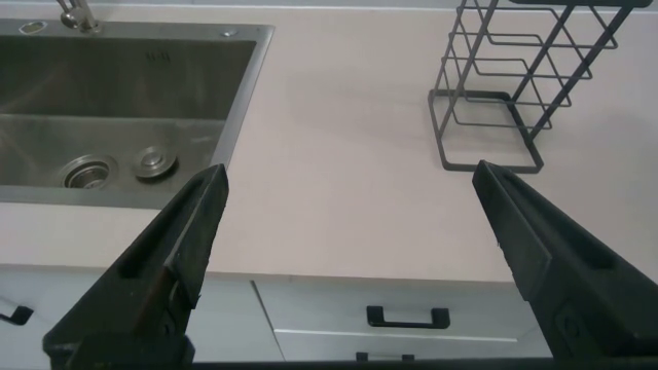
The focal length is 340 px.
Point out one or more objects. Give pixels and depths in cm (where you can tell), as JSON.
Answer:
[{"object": "drawer handle", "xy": [407, 316], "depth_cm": 42.2}, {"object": "rack", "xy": [515, 93]}, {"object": "sink", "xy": [113, 93], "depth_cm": 68.6}]

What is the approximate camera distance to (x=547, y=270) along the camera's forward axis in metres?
0.085

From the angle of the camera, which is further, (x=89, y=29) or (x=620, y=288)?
(x=89, y=29)

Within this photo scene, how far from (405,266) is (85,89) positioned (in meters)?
0.735

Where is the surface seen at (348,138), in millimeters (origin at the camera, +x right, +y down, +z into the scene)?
(28, -65, 427)

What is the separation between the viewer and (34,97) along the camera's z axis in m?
0.702

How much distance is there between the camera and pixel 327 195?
366 mm

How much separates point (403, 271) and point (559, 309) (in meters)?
0.234

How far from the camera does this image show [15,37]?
2.033 ft

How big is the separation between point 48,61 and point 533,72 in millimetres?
841

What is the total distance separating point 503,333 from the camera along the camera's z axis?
19.47 inches

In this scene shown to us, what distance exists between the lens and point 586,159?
41.2 centimetres

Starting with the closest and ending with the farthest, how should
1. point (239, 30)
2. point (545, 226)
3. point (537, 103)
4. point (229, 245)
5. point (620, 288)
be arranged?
1. point (620, 288)
2. point (545, 226)
3. point (229, 245)
4. point (537, 103)
5. point (239, 30)

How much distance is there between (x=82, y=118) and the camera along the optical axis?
72.7 centimetres

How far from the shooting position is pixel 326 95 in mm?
487

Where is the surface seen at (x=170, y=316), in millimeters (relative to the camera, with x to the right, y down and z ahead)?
(-38, 31, 81)

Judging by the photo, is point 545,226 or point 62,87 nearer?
point 545,226

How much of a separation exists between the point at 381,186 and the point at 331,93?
18.9 centimetres
